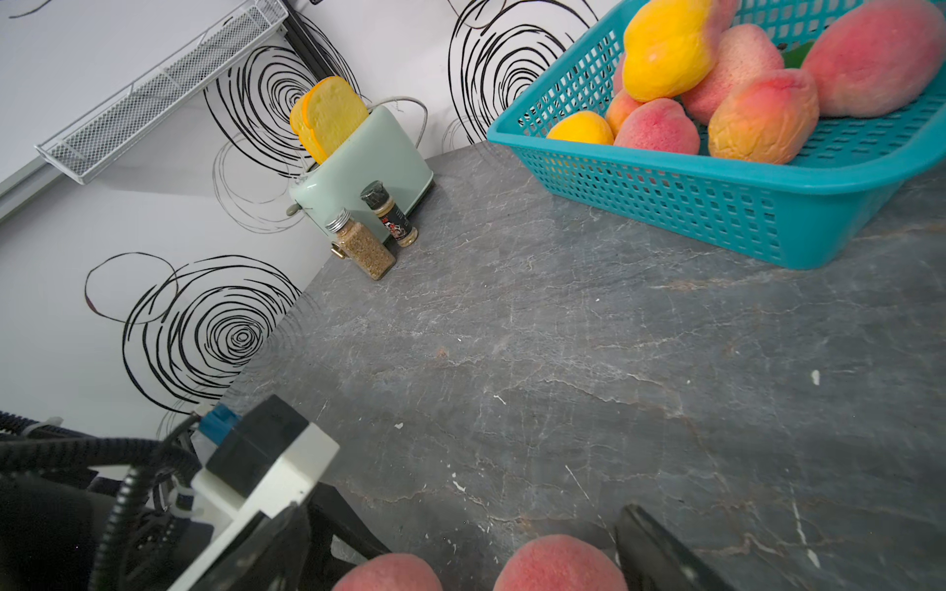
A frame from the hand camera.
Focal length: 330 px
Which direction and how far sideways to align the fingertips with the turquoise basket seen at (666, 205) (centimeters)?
right 16.1

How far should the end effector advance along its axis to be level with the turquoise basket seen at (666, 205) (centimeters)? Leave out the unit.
20.5

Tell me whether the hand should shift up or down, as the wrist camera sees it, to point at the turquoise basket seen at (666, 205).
up

